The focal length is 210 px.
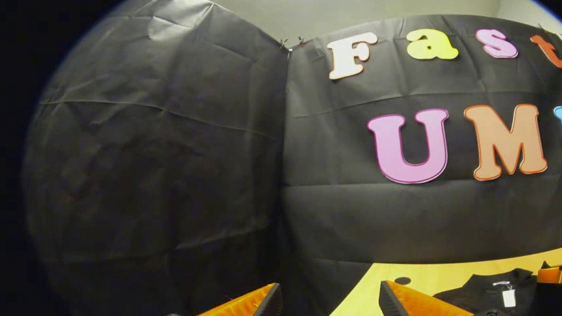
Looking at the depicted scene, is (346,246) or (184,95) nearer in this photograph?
(184,95)

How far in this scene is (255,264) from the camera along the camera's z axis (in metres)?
0.59

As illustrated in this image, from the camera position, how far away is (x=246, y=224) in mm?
621

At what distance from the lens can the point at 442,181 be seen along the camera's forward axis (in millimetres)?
517

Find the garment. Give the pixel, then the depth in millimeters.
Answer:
[485,294], 172 millimeters

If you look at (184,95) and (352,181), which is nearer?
(184,95)

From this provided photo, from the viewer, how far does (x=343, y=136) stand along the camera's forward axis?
2.651 ft

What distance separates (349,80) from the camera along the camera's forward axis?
32.63 inches

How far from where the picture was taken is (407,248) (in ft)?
1.82

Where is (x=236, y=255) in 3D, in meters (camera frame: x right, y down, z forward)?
(-0.149, 0.317, 0.538)

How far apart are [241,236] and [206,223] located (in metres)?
0.14

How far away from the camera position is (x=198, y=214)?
1.592 ft

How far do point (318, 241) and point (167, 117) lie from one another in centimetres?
75.1

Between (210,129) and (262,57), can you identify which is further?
(262,57)

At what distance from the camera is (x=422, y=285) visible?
34.8cm

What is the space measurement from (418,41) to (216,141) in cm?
93.6

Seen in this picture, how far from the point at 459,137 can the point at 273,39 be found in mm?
1057

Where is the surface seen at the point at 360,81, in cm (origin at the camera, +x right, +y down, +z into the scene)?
(31.9, -39.0, 79.3)
